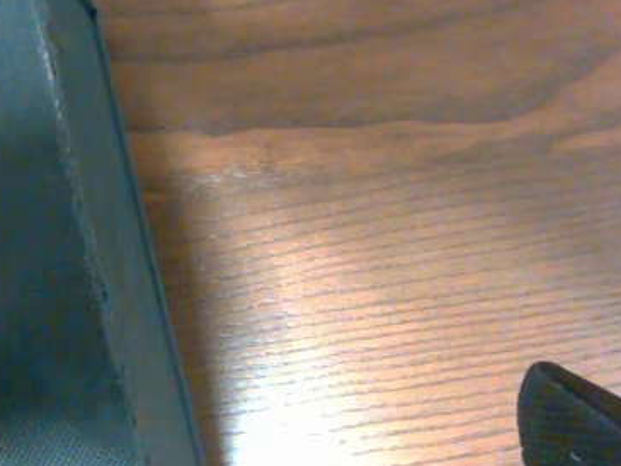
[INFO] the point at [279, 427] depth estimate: 19.5 centimeters
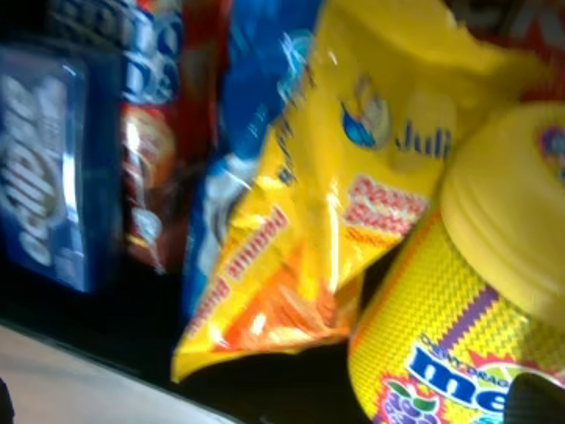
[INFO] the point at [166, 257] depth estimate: 17.8 centimeters
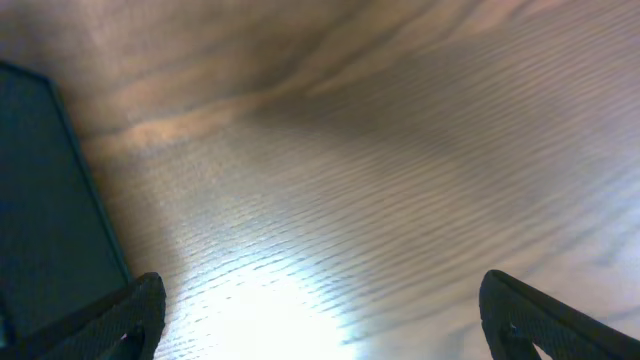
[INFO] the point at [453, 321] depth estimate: 21.6 centimeters
